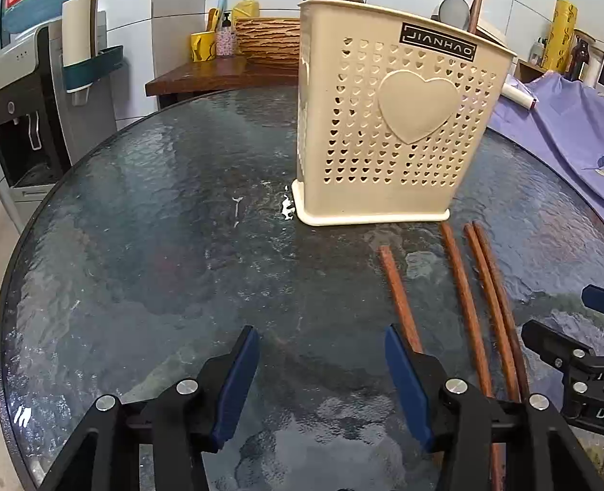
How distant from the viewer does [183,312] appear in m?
0.161

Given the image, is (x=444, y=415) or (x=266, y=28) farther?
(x=266, y=28)

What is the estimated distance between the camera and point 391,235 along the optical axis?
0.218 m

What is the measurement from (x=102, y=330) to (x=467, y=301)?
234 millimetres

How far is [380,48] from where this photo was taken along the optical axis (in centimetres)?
13.0

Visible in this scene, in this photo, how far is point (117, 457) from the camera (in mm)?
47

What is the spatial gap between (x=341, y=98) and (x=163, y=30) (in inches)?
32.24

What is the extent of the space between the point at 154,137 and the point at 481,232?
0.394 m

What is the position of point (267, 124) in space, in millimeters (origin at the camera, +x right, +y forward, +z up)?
(-48, 367, 161)

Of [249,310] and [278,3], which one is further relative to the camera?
[278,3]

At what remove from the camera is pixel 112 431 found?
0.172ft

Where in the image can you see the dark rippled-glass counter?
[156,243]

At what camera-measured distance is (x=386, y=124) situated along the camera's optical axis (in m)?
0.166

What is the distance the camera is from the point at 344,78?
0.143m

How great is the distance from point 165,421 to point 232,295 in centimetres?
11.4

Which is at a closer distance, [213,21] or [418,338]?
[418,338]

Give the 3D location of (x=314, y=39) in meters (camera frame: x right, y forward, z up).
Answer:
(0.005, 0.128, 0.108)

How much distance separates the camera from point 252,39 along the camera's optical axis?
602 millimetres

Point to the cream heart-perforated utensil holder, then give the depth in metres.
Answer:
[396, 124], 0.165 metres
